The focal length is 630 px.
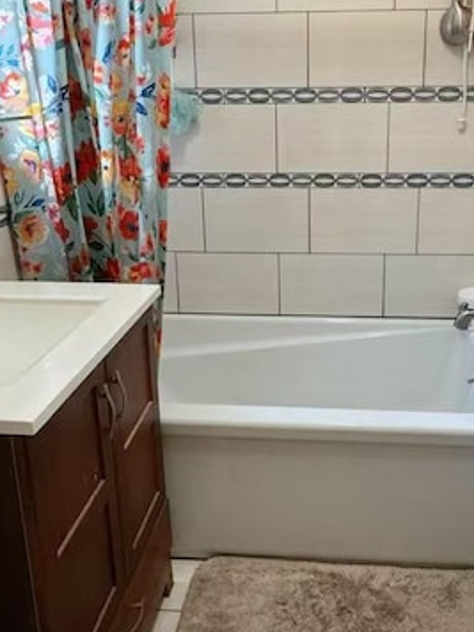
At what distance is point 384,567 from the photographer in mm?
1903

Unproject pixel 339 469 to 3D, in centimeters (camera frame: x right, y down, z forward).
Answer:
(30, 42, 180)

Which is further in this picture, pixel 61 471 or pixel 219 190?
pixel 219 190

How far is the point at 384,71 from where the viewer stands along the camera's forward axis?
84.5 inches

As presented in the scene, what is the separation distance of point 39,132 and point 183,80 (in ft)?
2.74

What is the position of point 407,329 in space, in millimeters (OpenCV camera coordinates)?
(662, 39, 2391)

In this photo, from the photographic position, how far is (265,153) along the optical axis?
232cm

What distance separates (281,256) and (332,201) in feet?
0.97

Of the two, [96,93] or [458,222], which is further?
[458,222]

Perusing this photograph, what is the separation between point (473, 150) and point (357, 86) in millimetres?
484

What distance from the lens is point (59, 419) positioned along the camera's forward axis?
1164 millimetres

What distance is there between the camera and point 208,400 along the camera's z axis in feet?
8.04

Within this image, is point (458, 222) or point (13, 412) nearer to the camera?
point (13, 412)

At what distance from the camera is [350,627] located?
172 cm

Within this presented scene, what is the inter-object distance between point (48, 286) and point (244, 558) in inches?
39.3

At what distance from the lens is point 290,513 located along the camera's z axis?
190 centimetres

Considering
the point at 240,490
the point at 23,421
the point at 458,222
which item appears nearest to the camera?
the point at 23,421

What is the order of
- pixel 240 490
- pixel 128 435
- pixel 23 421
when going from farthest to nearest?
pixel 240 490, pixel 128 435, pixel 23 421

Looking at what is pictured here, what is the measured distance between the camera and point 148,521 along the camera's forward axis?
1.70 meters

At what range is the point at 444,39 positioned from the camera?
6.78ft

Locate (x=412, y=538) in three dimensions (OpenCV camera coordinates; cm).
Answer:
(51, 63, 186)

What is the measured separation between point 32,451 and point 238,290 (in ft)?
5.01

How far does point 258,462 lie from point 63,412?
0.80m
